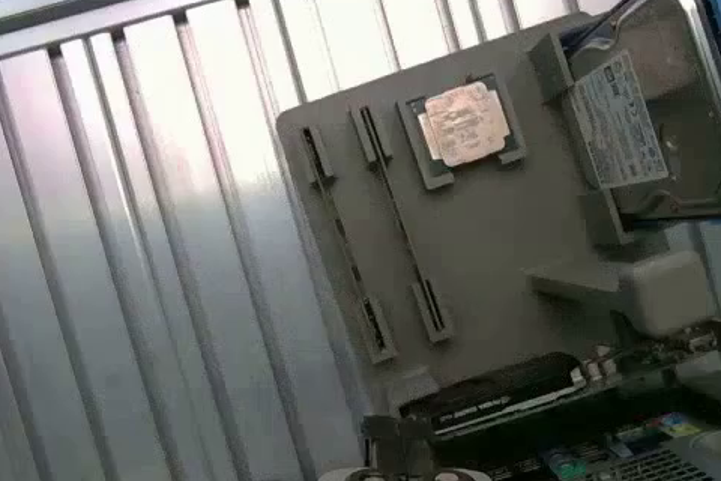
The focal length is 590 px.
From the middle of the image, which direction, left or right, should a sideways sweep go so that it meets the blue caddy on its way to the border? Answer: right
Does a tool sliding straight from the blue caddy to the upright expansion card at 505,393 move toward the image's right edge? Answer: no
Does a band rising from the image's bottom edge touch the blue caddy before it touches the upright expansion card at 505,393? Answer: no
